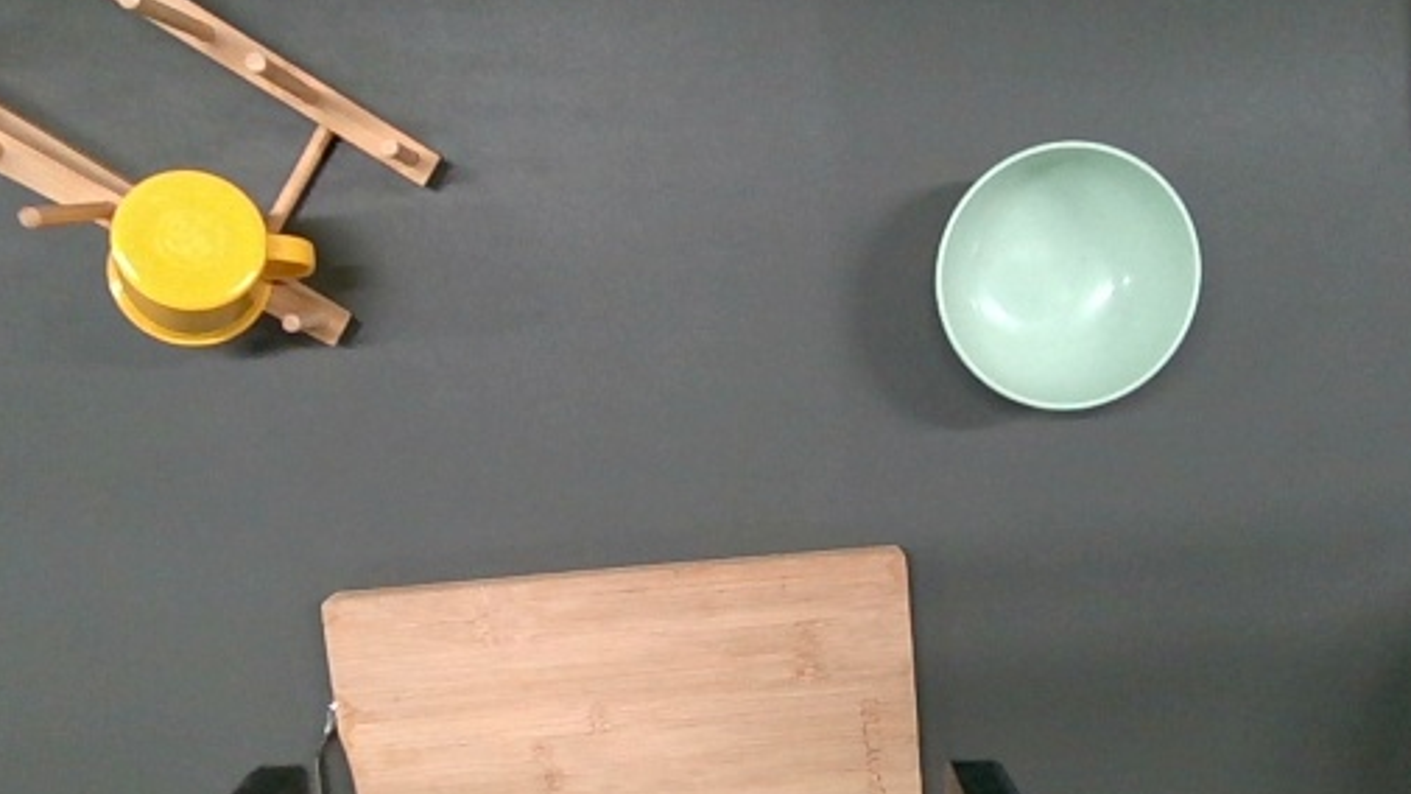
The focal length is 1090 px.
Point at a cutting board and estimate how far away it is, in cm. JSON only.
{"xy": [621, 767], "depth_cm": 62.3}
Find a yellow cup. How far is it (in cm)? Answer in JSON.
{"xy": [199, 258], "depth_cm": 49.7}
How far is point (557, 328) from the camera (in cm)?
60.7
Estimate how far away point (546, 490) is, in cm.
61.8
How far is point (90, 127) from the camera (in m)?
0.593
